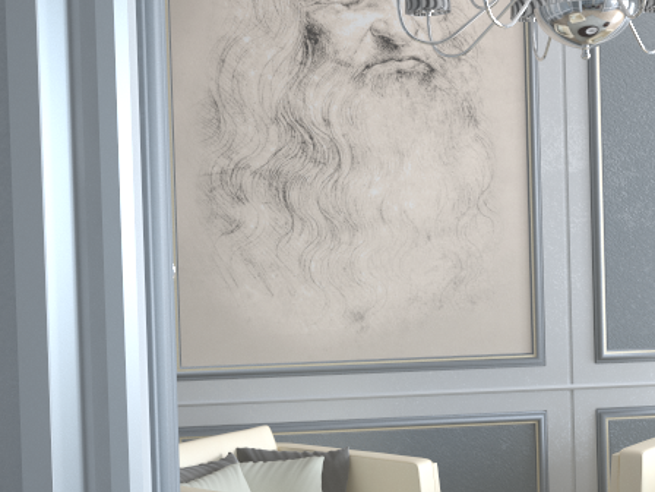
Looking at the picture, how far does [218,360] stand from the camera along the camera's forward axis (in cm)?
435

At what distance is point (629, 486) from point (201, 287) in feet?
4.99

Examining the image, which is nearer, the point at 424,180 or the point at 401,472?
the point at 401,472

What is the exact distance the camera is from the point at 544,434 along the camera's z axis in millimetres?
4474

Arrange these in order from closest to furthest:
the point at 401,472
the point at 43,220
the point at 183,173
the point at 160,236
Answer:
1. the point at 43,220
2. the point at 160,236
3. the point at 401,472
4. the point at 183,173

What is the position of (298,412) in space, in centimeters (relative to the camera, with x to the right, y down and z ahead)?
(-10, 56, 439)

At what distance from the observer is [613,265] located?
4494 mm

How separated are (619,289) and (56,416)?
3958 millimetres

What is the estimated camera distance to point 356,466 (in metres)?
3.89

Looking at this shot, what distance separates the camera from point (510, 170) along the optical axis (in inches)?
175

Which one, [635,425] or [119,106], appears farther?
[635,425]

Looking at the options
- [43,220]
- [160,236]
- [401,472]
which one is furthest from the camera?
[401,472]

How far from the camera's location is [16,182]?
2.28 feet

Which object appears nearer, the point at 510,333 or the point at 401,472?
the point at 401,472

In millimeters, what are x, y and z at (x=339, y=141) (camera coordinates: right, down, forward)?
(42, -353, 4384)

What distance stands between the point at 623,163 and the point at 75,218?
13.0 feet

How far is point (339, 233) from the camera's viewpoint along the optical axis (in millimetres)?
4391

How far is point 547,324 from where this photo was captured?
4.47 metres

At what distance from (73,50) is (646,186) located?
398 cm

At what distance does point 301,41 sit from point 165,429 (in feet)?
12.0

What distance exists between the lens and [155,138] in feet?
2.63

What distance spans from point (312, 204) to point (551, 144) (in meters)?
0.85

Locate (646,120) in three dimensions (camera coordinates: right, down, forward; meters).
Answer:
(1.10, -0.43, 4.49)
